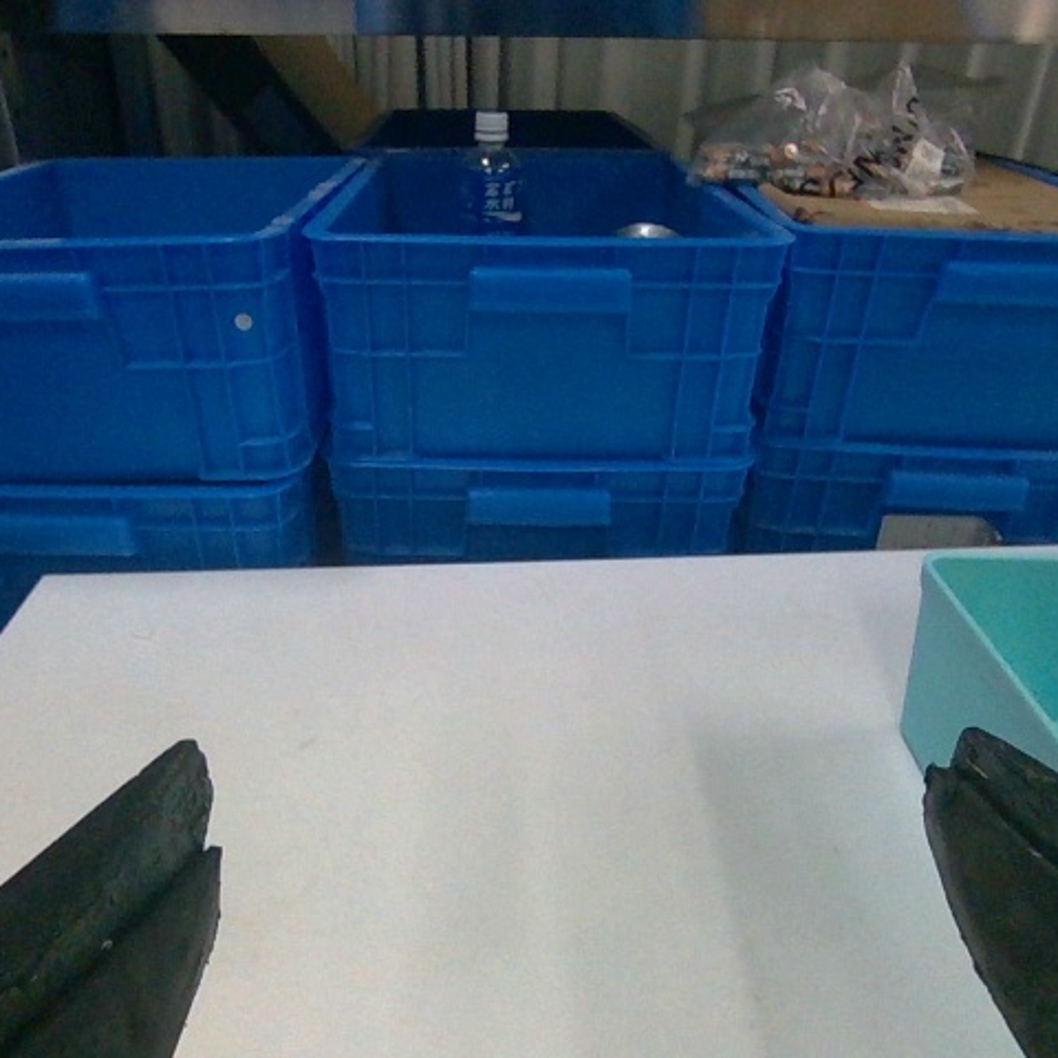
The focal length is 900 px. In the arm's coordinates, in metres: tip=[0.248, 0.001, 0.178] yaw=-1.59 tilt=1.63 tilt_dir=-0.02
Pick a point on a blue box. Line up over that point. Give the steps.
Blue box: at (979, 664)
Where the gripper would land: below the picture
Offset right in the picture: about 0.191 m
Offset up in the picture: about 0.232 m
Picture right, in the arm's axes = (cos(yaw), sin(yaw)) = (cos(-1.59), sin(-1.59)) = (-0.019, -1.000)
Picture up, in the arm's axes = (-sin(yaw), cos(yaw)) = (1.000, -0.019)
Move = offset right * picture right + offset up * picture up = 0.191 * (-0.019, -1.000) + 0.232 * (1.000, -0.019) = (0.228, -0.195) m
New position = tip + move = (0.248, 0.001) + (0.228, -0.195) = (0.476, -0.194) m
Distance to move = sqrt(0.228^2 + (-0.195)^2) = 0.300 m
Already lined up (within 0.02 m)? 0.300 >= 0.02, so no
